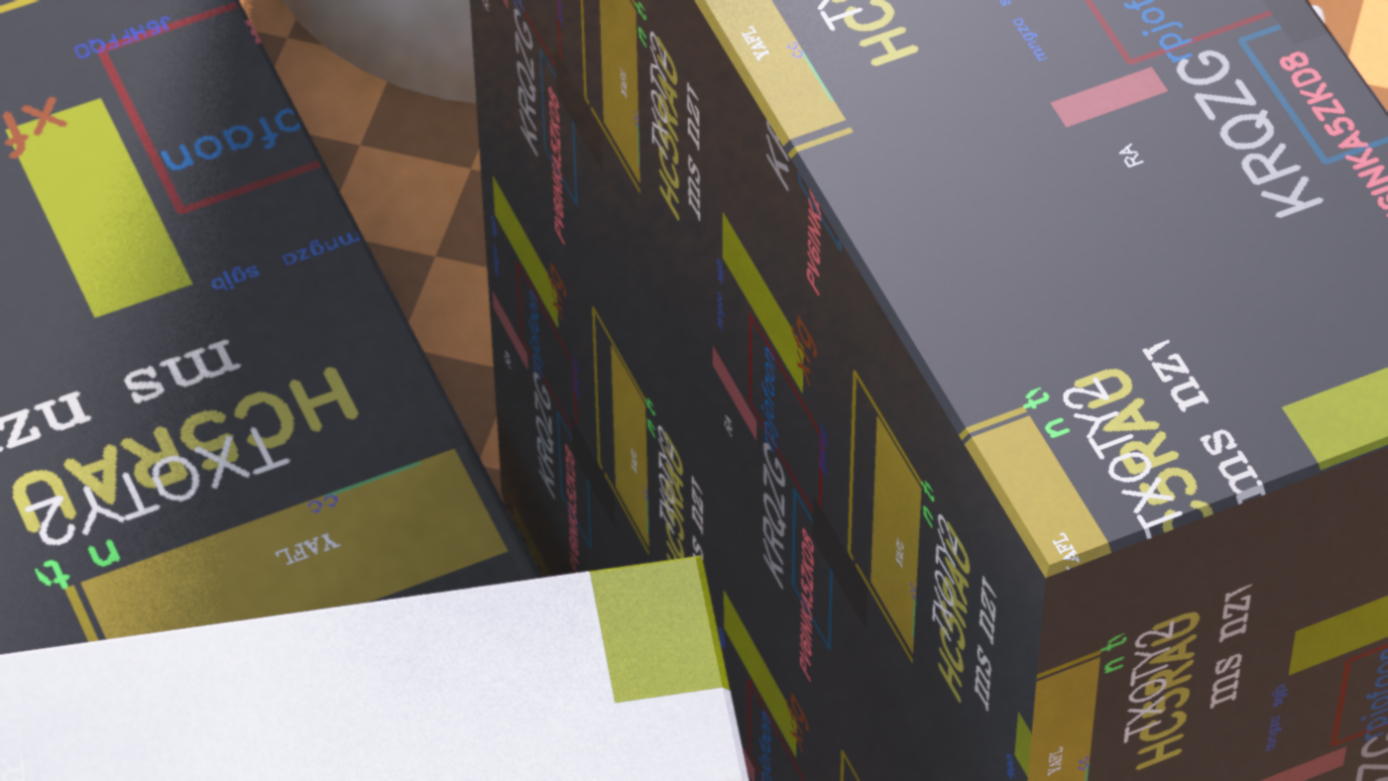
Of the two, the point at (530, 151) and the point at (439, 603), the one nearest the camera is the point at (439, 603).
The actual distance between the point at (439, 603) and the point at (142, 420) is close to 19 cm.
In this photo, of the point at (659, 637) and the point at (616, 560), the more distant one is the point at (616, 560).
